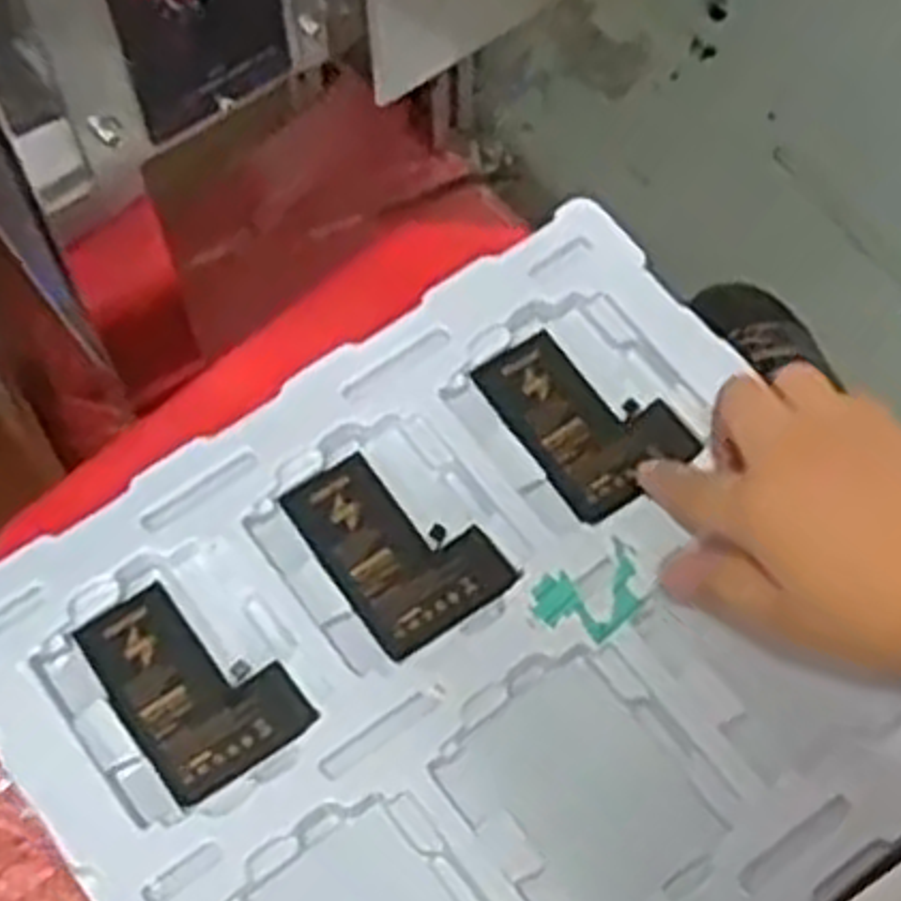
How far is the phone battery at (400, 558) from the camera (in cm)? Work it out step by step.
Edge pixels: (341, 459), (459, 625)
Physical span ≈ 7.8 cm
Span in the image = √((459 - 341)² + (625 - 459)²) = 204 px
Focal length ≈ 1400 px
Depth = focal length × physical span / span in the image = 1400 × 7.8 / 204 = 53.5 cm
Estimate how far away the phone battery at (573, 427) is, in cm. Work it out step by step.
Edge pixels: (522, 341), (641, 494)
Physical span ≈ 7.8 cm
Span in the image = √((641 - 522)² + (494 - 341)²) = 194 px
Depth = focal length × physical span / span in the image = 1400 × 7.8 / 194 = 56.3 cm
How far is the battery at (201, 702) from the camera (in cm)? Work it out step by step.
Edge pixels: (136, 593), (254, 767)
Physical span ≈ 7.7 cm
Span in the image = √((254 - 136)² + (767 - 593)²) = 210 px
Depth = focal length × physical span / span in the image = 1400 × 7.7 / 210 = 51.3 cm
